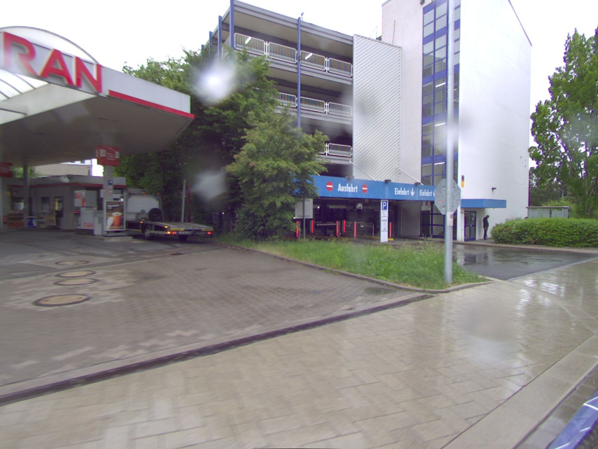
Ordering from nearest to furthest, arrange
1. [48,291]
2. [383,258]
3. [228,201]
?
1. [48,291]
2. [383,258]
3. [228,201]

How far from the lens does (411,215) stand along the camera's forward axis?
30258 millimetres

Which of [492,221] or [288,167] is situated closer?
[288,167]

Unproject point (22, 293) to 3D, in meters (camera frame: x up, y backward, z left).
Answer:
(-1.12, -6.28, 4.68)

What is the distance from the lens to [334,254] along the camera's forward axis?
10450 mm

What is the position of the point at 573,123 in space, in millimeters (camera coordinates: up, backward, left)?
(6723, -25675, -18996)

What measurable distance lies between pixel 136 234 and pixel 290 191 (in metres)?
9.58

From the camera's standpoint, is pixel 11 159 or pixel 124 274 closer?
pixel 124 274

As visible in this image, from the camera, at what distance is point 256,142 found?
13.4m

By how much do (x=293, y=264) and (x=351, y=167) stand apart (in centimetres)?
2313

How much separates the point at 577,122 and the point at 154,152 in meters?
28.3

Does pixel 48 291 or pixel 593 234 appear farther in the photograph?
pixel 593 234

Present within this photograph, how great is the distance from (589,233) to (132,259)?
22.7m

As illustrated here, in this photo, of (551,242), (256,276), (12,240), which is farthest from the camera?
(551,242)

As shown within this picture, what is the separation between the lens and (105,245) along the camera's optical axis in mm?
13758

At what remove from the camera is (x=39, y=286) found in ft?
22.3

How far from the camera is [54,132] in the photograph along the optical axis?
1650 cm

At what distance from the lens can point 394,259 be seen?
30.3ft

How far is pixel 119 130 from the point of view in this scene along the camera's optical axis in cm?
1606

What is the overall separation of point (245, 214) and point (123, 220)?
7014mm

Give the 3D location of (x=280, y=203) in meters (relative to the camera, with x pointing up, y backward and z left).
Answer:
(0.80, -14.44, 0.71)

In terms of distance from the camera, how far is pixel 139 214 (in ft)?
62.0

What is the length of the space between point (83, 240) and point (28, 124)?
494 cm
